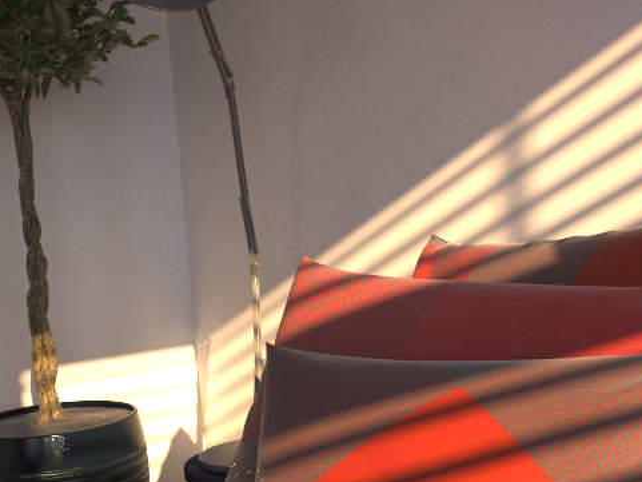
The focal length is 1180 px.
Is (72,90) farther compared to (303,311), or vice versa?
(72,90)

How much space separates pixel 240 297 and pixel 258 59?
651 mm

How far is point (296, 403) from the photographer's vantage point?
4.74ft

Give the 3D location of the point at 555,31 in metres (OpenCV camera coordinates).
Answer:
(0.42, -0.37, 2.09)

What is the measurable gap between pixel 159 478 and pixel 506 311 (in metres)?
2.18

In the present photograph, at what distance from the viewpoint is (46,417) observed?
293cm

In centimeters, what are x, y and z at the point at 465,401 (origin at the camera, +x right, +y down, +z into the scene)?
(16, 18, 133)

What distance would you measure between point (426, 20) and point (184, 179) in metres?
1.27

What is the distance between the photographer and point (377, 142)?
8.57ft

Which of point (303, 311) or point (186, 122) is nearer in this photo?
point (303, 311)

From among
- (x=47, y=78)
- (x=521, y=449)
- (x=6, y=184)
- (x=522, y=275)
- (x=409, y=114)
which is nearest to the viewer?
(x=521, y=449)

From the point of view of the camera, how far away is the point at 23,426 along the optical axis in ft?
9.54

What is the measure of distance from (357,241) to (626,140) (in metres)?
0.89

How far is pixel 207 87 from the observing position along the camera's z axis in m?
3.31

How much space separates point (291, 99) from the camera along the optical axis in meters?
2.92

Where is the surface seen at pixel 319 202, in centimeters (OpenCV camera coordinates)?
(0, -9, 285)

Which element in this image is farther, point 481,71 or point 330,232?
point 330,232

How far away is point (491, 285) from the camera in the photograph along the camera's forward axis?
1603mm

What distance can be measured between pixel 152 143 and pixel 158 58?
24 cm

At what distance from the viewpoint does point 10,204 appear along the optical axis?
3.26 m

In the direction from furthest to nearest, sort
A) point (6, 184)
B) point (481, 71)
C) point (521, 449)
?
point (6, 184) > point (481, 71) > point (521, 449)

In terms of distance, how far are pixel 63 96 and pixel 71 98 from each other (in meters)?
0.02

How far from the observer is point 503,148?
7.35 ft
